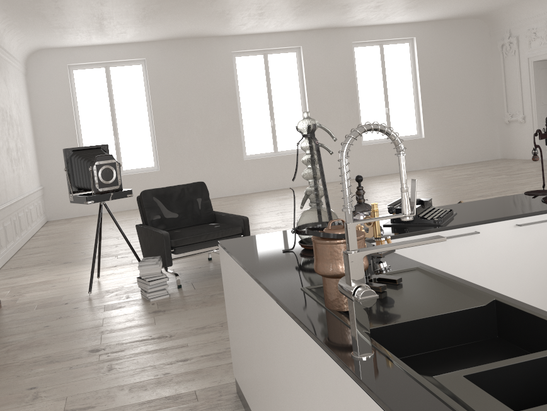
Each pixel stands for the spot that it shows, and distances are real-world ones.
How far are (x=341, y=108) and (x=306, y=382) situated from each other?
12.8 meters

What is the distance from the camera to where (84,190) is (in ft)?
19.7

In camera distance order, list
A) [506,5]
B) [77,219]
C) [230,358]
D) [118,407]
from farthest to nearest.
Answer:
[506,5]
[77,219]
[230,358]
[118,407]

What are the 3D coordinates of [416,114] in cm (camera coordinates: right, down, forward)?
(378, -241, 1480)

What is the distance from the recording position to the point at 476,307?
1.72m

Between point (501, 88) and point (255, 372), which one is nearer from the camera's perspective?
point (255, 372)

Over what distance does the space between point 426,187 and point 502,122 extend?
5324 mm

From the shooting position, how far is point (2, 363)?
408 cm

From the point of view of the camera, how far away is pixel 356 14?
40.3ft

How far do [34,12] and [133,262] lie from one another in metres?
4.78

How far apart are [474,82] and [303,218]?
13840 mm

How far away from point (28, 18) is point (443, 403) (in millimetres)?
9901

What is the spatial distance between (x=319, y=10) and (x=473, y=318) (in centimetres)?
1062

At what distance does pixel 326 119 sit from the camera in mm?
13999

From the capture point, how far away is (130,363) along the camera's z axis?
12.6ft

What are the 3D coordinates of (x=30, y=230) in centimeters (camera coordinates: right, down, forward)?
(-451, 46, 1024)

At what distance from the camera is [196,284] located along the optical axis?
571cm

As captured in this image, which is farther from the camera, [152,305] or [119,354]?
[152,305]

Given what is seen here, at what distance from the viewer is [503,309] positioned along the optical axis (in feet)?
5.56

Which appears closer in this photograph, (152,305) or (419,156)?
(152,305)

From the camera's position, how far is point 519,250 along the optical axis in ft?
9.86

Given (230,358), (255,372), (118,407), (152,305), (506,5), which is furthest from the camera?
(506,5)

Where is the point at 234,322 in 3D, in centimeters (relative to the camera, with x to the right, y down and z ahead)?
(-20, 62, 296)
